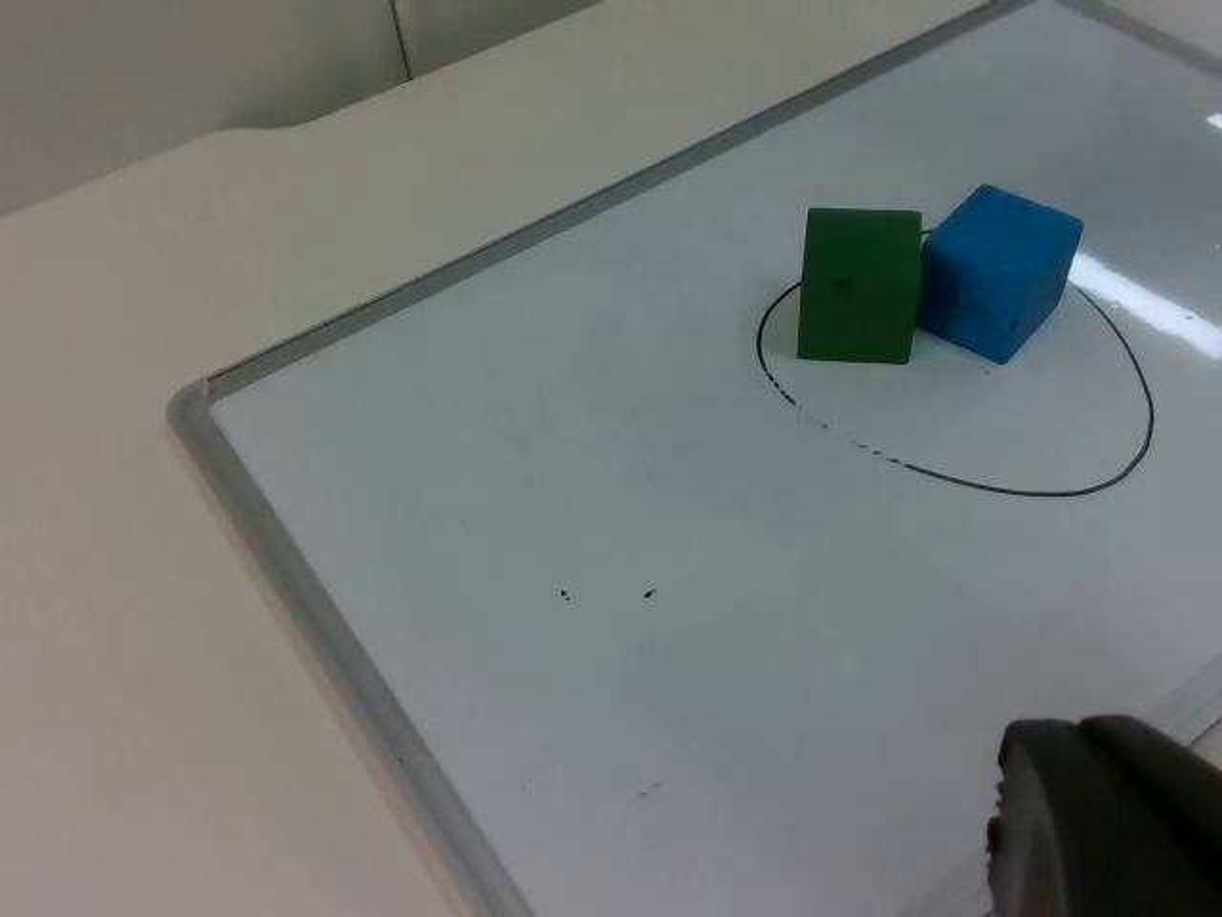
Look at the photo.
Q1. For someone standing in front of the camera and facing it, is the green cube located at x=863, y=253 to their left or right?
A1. left

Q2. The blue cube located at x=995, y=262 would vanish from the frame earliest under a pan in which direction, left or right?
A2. left

